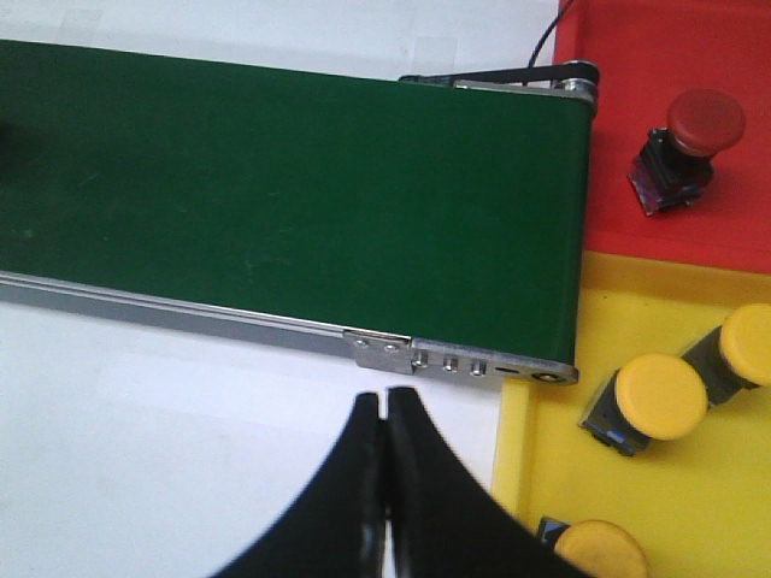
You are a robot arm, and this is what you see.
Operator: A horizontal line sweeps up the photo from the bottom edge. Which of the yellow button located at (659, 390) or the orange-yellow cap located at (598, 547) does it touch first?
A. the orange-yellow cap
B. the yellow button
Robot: A
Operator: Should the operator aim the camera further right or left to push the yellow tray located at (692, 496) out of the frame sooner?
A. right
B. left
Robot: B
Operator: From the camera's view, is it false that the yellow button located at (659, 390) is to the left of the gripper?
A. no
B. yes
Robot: B
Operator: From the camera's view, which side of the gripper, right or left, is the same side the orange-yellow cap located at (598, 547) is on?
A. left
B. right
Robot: B
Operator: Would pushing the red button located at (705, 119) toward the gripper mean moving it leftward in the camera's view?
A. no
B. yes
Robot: B
